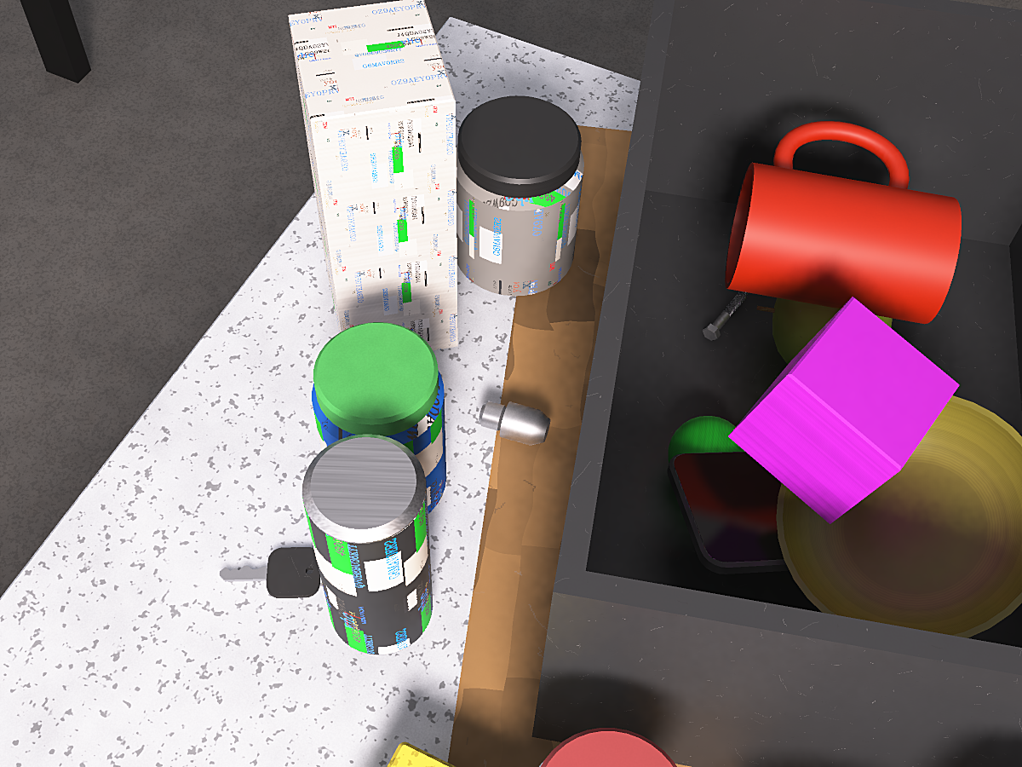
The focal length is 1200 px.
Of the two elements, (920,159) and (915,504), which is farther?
(920,159)

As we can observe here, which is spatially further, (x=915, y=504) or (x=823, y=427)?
(x=915, y=504)

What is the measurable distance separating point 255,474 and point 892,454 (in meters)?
0.343

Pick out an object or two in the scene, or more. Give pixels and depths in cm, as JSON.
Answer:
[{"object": "plug", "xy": [515, 422], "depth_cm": 66.2}, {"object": "bolt", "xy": [729, 310], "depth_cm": 72.3}]

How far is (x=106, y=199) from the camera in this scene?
166.6 cm

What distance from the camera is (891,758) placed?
20.55 inches

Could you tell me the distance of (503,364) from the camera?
2.328ft

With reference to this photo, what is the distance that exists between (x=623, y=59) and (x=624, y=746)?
5.087 ft

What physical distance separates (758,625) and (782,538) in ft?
0.453

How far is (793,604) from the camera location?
624 mm

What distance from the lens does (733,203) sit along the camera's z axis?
2.563 ft

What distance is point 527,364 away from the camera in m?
0.708

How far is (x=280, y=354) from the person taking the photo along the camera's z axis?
0.708m

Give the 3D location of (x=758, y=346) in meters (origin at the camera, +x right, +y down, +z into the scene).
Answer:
(0.148, -0.022, 0.717)

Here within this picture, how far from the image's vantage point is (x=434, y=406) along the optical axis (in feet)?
1.907

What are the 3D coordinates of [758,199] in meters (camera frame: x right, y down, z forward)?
(0.124, -0.092, 0.597)

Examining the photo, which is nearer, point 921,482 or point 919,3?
point 921,482

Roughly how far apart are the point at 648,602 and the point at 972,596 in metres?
0.190
